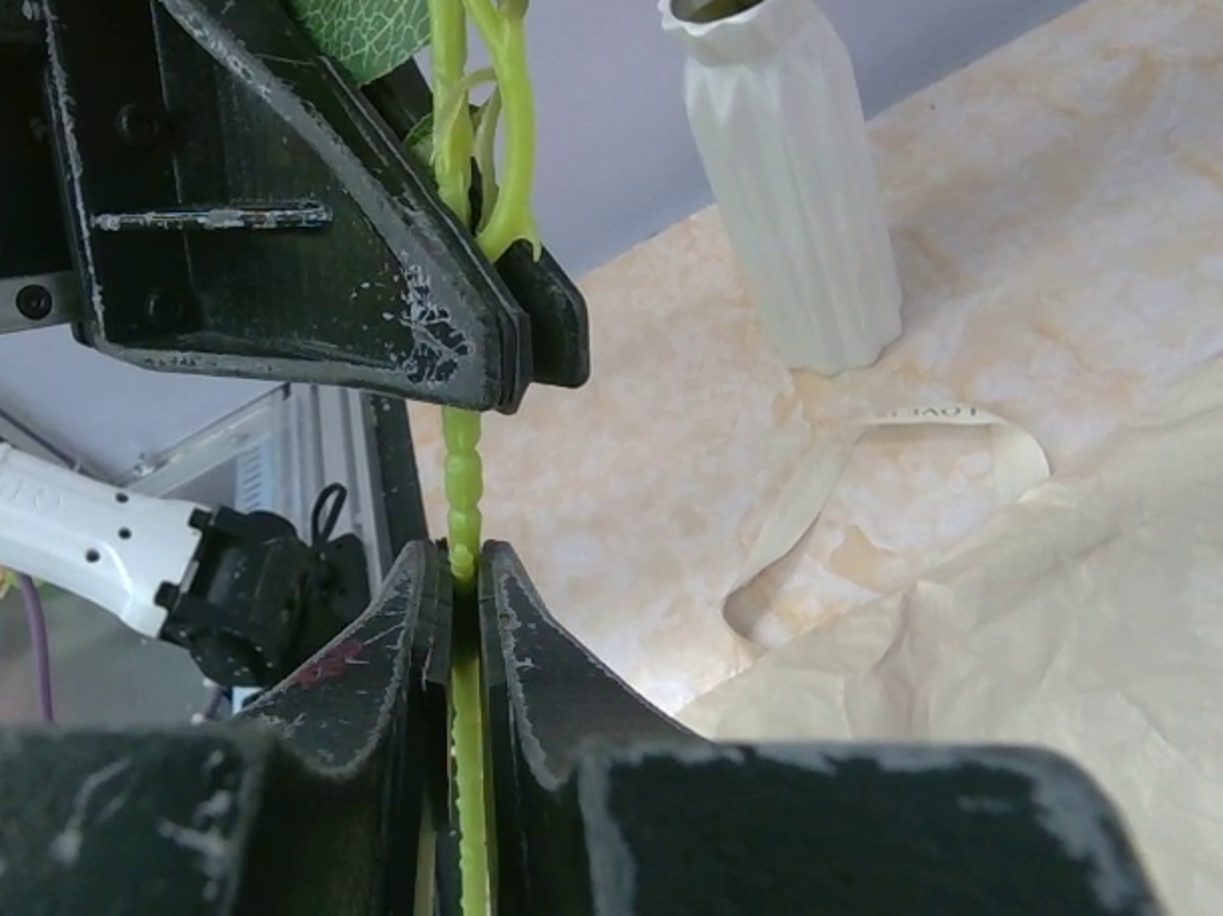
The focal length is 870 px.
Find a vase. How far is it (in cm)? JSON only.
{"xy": [766, 85], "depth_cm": 38.5}
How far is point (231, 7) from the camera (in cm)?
11.9
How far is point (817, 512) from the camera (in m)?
0.481
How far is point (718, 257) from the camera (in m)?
0.631
